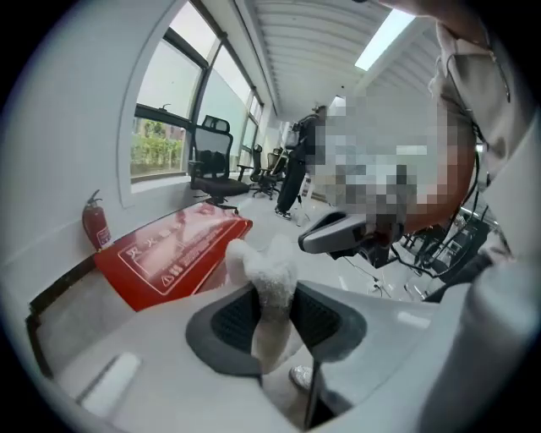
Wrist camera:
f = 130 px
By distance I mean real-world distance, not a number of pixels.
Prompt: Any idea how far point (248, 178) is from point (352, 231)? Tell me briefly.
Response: 3.13 metres or so.

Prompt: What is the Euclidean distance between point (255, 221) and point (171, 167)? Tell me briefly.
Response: About 1.27 metres apart.

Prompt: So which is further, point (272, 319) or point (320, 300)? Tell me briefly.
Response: That would be point (272, 319).

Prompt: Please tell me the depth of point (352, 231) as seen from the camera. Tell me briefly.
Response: Depth: 0.14 metres.

